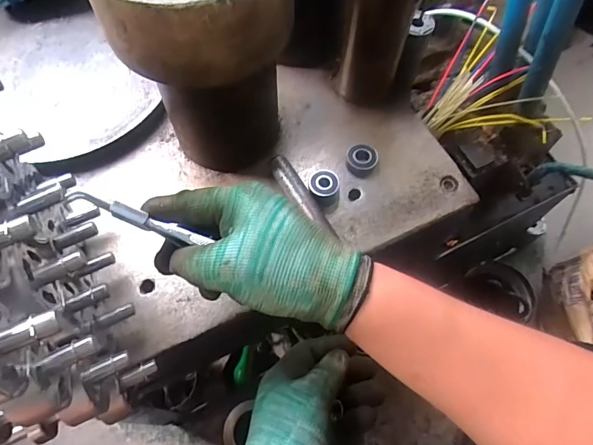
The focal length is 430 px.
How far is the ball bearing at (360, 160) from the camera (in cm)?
45.8
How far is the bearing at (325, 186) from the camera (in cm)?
43.8
